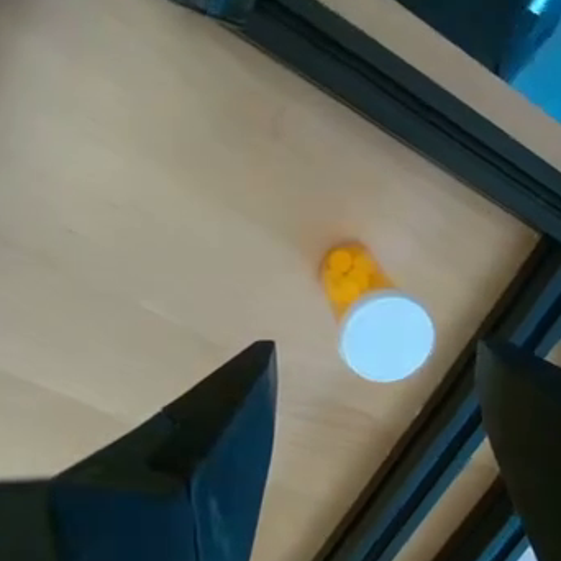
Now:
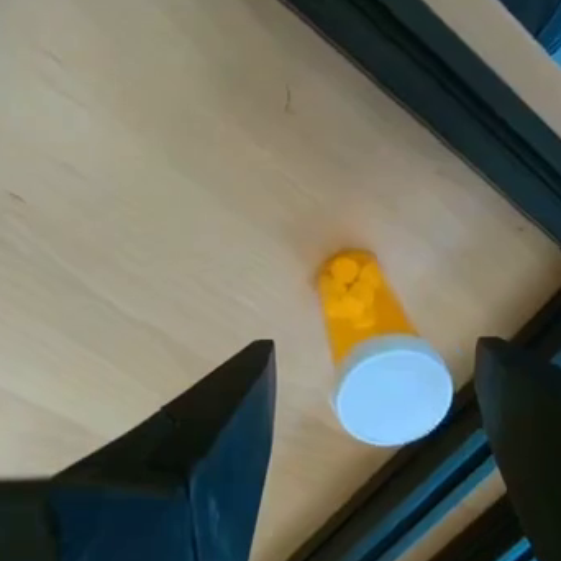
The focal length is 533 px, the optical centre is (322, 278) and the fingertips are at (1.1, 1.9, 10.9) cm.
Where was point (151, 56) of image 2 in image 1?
[164, 106]
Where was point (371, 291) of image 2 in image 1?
[365, 275]
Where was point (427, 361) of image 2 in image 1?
[409, 305]
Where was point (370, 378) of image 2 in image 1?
[366, 323]
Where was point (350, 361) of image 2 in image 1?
[348, 313]
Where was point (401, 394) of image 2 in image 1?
[392, 333]
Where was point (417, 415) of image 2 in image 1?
[407, 352]
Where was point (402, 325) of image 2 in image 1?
[390, 286]
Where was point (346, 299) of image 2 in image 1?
[345, 284]
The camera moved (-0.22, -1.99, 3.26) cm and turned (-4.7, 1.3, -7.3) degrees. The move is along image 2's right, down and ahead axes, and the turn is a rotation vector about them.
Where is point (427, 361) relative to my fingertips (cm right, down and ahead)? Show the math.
Same point in image 1: (409, 305)
Lens distortion: small
Corrected for the turn = (409, 305) rotated by (4.7, -1.3, 7.3) degrees = (395, 271)
Parallax in y = 271 - 361 = -90 px
Pixels from centre = 271 - 278 = -7 px
Depth = (focal length * move down - pixels from centre * move ahead) / parallax = (533 * (-1.99) - (-7) * 3.26) / (-90) = (-1060.67 - (-22.82)) / (-90) = -1037.85 / (-90) = 11.5 cm
Right of the camera = (x - centre x) * depth / focal length = (427 - 322) * 11.5 / 533 = 2.3 cm
Down from the camera = (y - centre y) * depth / focal length = (361 - 278) * 11.5 / 533 = 1.8 cm
Offset = (right, down, depth) - fingertips = (2.3, 1.8, 11.5) - (1.1, 1.9, 10.9) = (1.2, -0.1, 0.6) cm
Is that point where the fingertips would close? maybe
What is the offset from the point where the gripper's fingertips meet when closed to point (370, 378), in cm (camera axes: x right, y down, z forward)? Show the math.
Same point in image 1: (366, 323)
Lens distortion: small
Corrected for the turn = (366, 323) rotated by (4.7, -1.3, 7.3) degrees = (350, 284)
Parallax in y = 284 - 378 = -94 px
Pixels from centre = 284 - 278 = 6 px
Depth = (focal length * move down - pixels from centre * move ahead) / parallax = (533 * (-1.99) - 6 * 3.26) / (-94) = (-1060.67 - 19.56) / (-94) = -1080.23 / (-94) = 11.5 cm
Right of the camera = (x - centre x) * depth / focal length = (370 - 322) * 11.5 / 533 = 1.0 cm
Down from the camera = (y - centre y) * depth / focal length = (378 - 278) * 11.5 / 533 = 2.2 cm
Offset = (right, down, depth) - fingertips = (1.0, 2.2, 11.5) - (1.1, 1.9, 10.9) = (-0.1, 0.3, 0.6) cm
Is that point where the fingertips would close? yes
